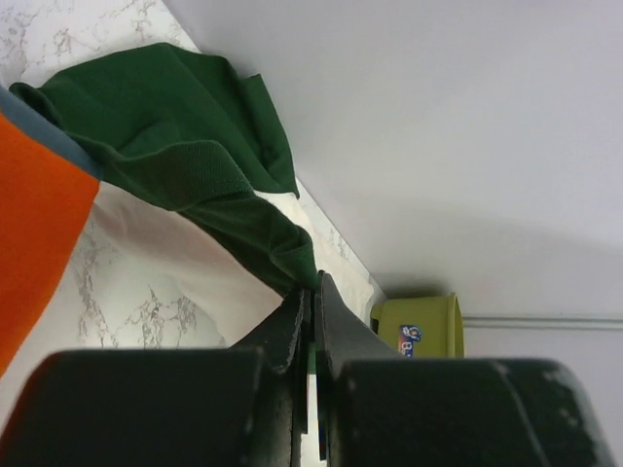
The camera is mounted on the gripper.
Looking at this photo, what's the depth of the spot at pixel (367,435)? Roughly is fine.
I'd estimate 3 cm.

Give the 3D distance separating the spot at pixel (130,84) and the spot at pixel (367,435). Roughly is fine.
I'd say 35 cm.

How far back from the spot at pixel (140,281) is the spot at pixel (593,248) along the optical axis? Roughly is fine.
The spot at pixel (593,248) sits 29 cm further back.

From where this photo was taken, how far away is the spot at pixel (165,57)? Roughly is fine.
Depth: 34 cm.

